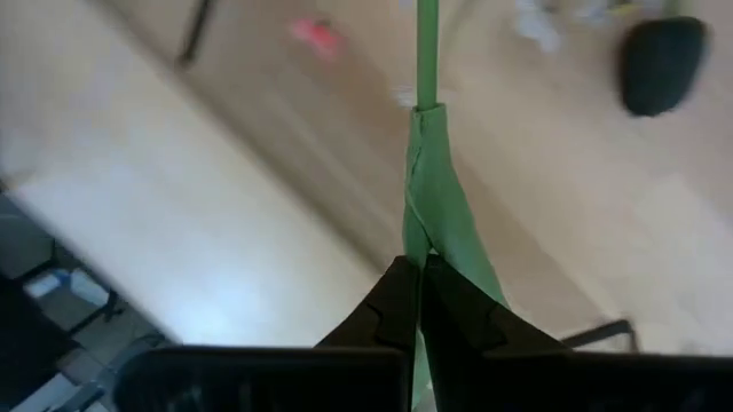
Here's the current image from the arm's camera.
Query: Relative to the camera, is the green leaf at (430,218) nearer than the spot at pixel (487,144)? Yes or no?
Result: yes
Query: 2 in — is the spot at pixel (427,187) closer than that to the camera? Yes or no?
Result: no
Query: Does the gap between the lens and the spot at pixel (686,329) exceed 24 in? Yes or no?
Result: no
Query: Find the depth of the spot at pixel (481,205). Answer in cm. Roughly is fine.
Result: It's roughly 27 cm from the lens.
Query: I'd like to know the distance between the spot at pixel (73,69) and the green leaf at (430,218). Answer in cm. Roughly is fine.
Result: Just about 17 cm.
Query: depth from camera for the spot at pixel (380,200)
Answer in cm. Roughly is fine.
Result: The camera is 31 cm from the spot at pixel (380,200).
